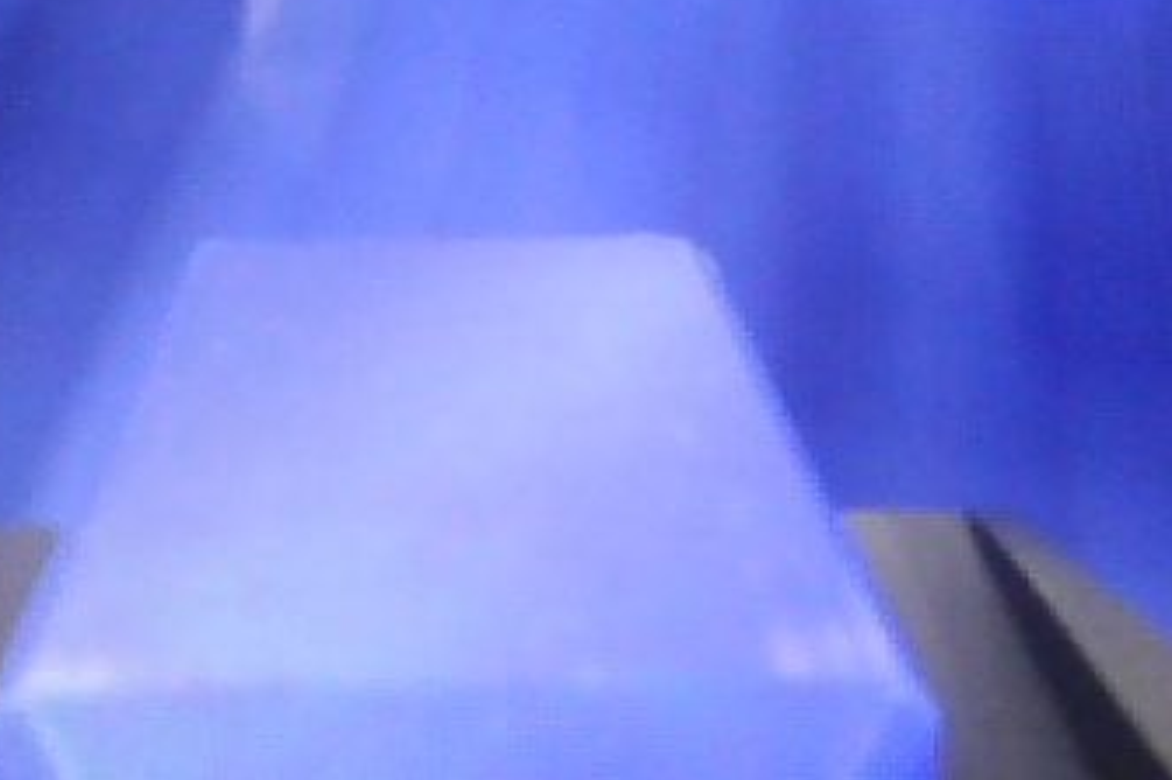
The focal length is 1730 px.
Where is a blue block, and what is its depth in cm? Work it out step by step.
Position in the image: (463, 704)
Edges: (19, 650), (897, 650)
Size in pixels = 897 - 19 = 878 px
Real size ~ 3.8 cm
Depth = focal length * real size / size in pixels = 1730 * 3.8 / 878 = 7.5 cm
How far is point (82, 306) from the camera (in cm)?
40.9
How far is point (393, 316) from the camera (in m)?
0.105
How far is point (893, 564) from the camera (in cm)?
10.5
